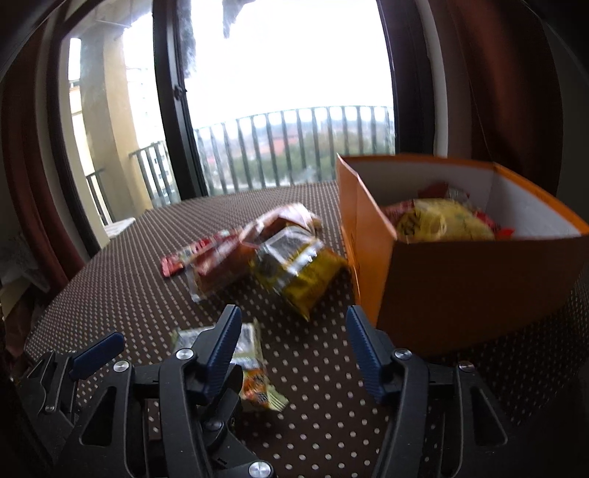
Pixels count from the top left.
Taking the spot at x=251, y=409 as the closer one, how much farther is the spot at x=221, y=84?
42.1cm
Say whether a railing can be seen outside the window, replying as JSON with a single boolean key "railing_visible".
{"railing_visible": true}
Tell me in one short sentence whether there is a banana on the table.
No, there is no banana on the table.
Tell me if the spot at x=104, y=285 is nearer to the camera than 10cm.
no
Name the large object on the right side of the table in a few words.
An open orange box
